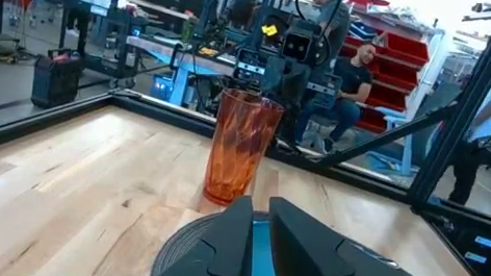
The orange tumbler at [251, 114] lies roughly 36.7 centimetres from the fingertips.
